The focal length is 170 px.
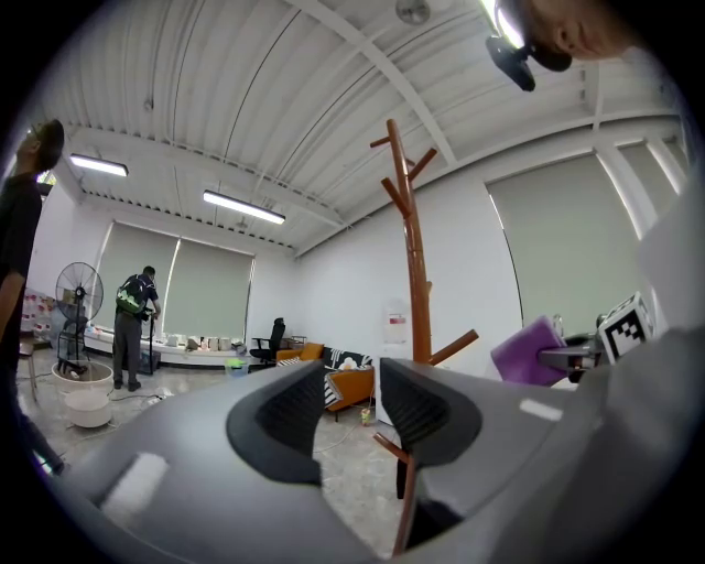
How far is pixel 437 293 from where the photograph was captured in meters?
1.60

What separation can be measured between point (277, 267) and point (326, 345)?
2154 mm

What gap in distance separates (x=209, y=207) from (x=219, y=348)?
8.393ft

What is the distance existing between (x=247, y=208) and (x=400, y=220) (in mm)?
1998

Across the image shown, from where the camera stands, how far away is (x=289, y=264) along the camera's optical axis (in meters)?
3.80

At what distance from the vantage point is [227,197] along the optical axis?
1.61 meters

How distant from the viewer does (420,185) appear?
176.2 cm

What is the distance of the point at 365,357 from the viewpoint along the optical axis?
2022 mm

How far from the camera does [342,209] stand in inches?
100.72

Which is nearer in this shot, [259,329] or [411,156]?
[411,156]

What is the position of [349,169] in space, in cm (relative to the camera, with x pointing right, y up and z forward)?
(-8.1, 135.1, 178.3)

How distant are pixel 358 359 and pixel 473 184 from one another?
2499mm

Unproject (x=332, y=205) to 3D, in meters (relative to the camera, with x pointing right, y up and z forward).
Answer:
(-0.377, 1.179, 2.442)

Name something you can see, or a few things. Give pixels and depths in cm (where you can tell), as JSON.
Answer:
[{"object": "pole", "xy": [415, 266], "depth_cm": 29.6}, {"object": "purple cloth", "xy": [532, 350]}]

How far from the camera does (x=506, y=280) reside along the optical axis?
1.18 m

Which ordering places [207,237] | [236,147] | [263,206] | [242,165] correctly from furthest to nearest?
1. [207,237]
2. [263,206]
3. [242,165]
4. [236,147]

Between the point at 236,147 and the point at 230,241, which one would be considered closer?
the point at 236,147

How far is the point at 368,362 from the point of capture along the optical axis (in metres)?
1.94
